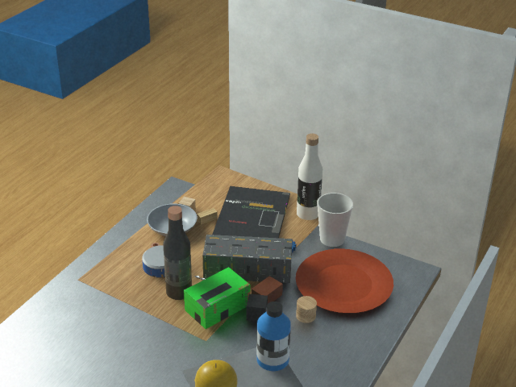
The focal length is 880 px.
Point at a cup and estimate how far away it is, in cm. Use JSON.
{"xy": [334, 218], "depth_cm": 208.5}
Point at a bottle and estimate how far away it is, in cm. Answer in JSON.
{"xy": [273, 338], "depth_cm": 163.8}
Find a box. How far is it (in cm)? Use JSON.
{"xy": [216, 297], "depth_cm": 190.0}
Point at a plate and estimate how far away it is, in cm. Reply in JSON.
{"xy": [344, 280], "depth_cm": 204.0}
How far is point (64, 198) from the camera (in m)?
3.781
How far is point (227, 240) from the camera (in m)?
2.050
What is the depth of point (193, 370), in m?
1.688
